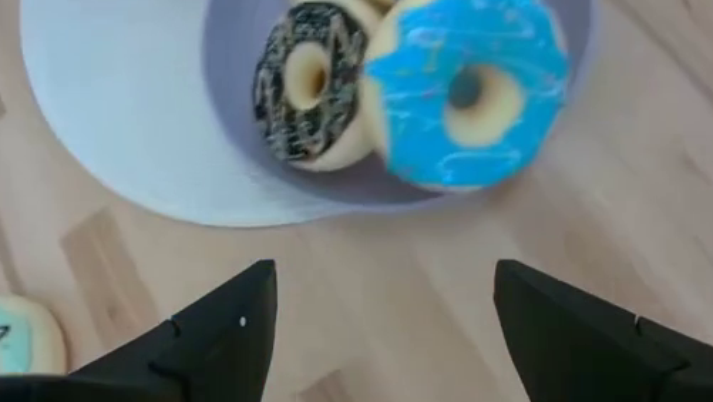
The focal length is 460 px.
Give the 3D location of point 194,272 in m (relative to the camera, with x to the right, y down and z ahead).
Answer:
(-0.089, 0.039, 0.250)

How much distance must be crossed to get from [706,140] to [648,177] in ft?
0.10

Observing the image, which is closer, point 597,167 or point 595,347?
point 595,347

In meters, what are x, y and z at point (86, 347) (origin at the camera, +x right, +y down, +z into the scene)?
(-0.153, 0.082, 0.255)

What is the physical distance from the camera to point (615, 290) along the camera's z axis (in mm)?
209

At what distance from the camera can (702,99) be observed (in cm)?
21.6

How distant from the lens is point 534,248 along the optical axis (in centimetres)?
21.9

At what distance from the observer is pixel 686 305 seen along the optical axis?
0.20m

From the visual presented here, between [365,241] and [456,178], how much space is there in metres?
0.08

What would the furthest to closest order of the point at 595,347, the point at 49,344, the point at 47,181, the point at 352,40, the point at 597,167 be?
the point at 47,181 > the point at 49,344 > the point at 597,167 > the point at 352,40 > the point at 595,347

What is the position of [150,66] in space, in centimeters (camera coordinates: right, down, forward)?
(-12.6, -8.2, 27.8)

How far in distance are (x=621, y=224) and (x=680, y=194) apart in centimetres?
2.9

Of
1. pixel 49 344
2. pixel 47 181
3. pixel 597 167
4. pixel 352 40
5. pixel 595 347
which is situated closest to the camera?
pixel 595 347

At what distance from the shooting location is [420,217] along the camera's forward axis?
232mm

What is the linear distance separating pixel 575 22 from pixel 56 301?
0.32 meters

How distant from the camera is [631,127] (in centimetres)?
22.0

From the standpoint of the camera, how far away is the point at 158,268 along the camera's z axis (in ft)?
0.84

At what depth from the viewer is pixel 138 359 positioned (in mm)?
61

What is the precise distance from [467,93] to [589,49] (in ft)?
0.25

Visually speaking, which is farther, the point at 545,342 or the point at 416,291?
the point at 416,291

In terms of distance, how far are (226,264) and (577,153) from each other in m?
0.18

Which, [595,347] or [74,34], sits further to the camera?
[74,34]

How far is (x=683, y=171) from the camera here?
0.21 m
